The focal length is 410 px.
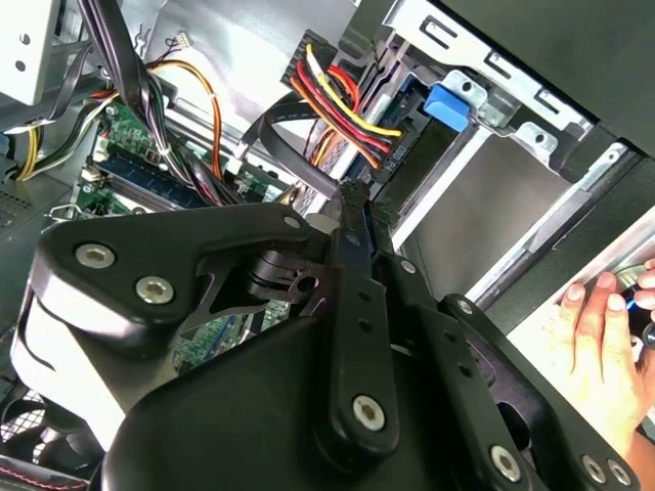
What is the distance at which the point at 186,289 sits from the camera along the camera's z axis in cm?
7.4

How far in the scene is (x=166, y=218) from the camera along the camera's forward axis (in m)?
0.088

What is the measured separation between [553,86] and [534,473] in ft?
0.396

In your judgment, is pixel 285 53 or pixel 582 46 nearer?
pixel 582 46

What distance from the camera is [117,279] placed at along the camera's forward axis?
6.8 cm

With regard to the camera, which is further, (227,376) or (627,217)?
(627,217)

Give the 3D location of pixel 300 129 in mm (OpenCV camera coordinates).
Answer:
(-19, -88, 312)

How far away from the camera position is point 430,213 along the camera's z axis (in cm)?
31.5

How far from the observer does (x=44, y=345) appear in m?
0.070

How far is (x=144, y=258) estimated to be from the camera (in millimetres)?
75

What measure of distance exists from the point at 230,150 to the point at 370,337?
0.881 feet

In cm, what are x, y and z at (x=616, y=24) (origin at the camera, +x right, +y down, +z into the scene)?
(8.8, -6.7, 12.2)

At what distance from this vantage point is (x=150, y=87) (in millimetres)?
224

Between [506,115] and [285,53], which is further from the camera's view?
[285,53]

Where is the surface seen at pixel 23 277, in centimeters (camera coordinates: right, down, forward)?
(-24.6, 2.8, 32.7)

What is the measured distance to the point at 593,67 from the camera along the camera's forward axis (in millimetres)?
128

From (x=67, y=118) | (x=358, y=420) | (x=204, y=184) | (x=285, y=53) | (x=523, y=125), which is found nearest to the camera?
(x=358, y=420)

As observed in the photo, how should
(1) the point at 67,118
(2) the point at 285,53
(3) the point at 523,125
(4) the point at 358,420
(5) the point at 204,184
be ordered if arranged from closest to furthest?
(4) the point at 358,420 → (3) the point at 523,125 → (5) the point at 204,184 → (2) the point at 285,53 → (1) the point at 67,118

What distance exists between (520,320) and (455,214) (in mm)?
108

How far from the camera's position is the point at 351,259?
108 mm

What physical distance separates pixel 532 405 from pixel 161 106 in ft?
0.748

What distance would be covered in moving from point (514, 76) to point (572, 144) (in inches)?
1.45

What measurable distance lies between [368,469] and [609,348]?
1.275 ft
